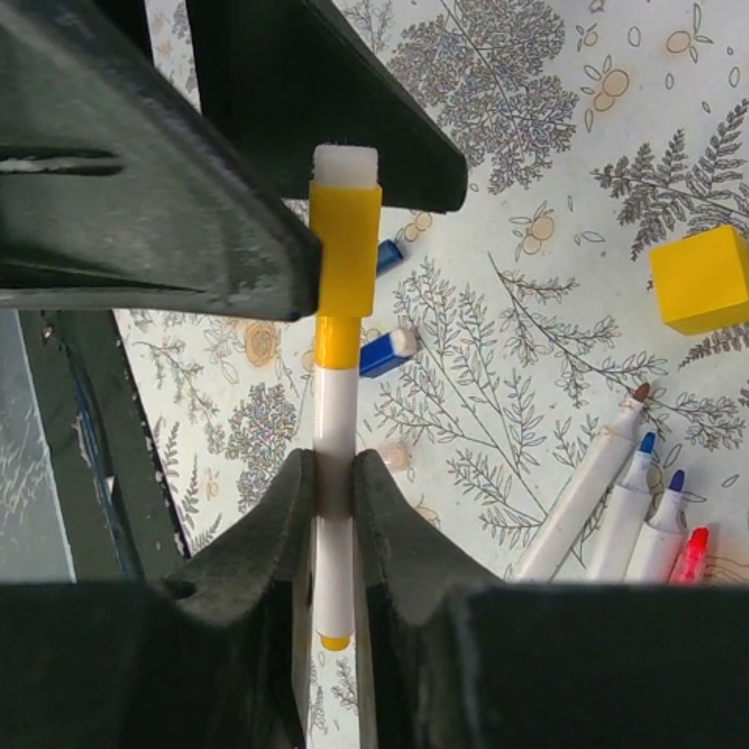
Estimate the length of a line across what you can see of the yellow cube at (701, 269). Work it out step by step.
Real span ≈ 3.0 cm
Opposite edges: (692, 236), (718, 327)
Span in the image = √((718 − 692)² + (327 − 236)²) = 95 px
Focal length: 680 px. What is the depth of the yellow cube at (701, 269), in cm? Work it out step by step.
Distance from the camera = focal length × real span ÷ span in the image = 680 × 3.0 ÷ 95 = 21.5 cm
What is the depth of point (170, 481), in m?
0.423
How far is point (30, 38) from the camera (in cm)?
10.1
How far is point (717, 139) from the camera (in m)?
0.231
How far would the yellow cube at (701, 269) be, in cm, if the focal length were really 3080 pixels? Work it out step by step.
Distance from the camera = focal length × real span ÷ span in the image = 3080 × 3.0 ÷ 95 = 97.3 cm
